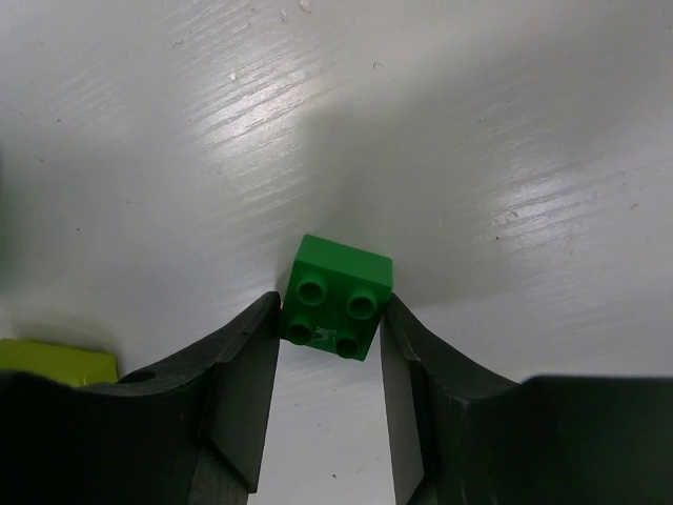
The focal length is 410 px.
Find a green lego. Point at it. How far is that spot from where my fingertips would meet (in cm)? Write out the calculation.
Where the fingertips would meet: at (329, 302), depth ≈ 14.9 cm
Green lego: at (340, 286), depth ≈ 12.8 cm
Forward = object depth - fingertip depth = 12.8 - 14.9 = -2.1 cm
Right of the fingertips ≈ 0.4 cm
Down from the fingertips ≈ -0.8 cm
Total distance = √(forward² + right² + down²) = √((-2.1)² + 0.4² + (-0.8)²) = 2.3 cm
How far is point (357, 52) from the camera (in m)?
0.116
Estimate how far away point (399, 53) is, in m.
0.115
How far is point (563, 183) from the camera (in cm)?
12.6
